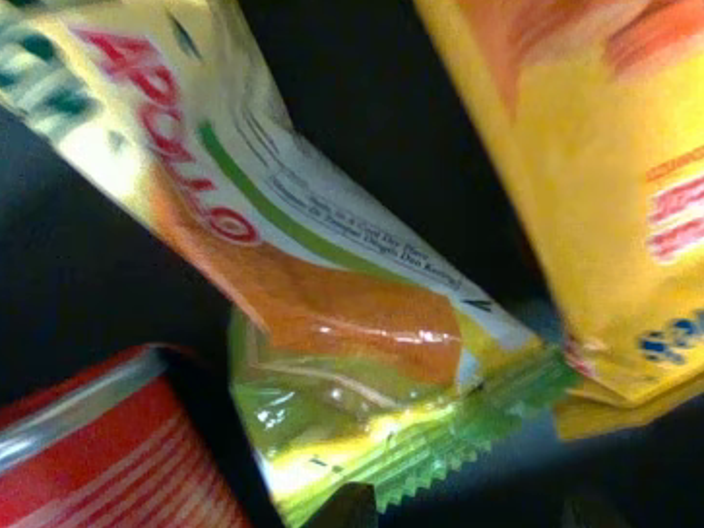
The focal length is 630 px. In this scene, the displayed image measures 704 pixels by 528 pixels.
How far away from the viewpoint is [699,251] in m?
0.08

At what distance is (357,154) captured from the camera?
0.12 metres

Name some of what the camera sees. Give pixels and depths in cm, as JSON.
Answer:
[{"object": "red can", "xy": [33, 505], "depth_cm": 8.4}, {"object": "green-yellow Apollo packet", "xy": [268, 233], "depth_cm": 9.6}, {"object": "yellow packet", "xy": [654, 156], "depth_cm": 8.3}]

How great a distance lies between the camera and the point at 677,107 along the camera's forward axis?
0.08m

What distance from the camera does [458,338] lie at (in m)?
0.10

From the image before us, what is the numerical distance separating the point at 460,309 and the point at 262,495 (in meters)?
0.07

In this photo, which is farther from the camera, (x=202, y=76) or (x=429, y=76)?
(x=429, y=76)

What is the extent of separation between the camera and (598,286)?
0.288 ft

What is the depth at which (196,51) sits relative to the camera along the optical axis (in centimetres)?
9.3

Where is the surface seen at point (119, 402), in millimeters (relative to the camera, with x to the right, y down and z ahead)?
(-33, 20, 98)

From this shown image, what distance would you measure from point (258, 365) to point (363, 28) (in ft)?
0.20

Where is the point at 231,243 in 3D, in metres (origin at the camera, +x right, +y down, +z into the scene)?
(-0.017, -0.003, 0.095)

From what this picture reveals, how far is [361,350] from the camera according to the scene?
0.10 m

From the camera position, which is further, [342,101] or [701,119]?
[342,101]

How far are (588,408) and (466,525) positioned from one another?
0.158 feet

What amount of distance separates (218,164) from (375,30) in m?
0.04

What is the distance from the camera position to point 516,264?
4.61 inches
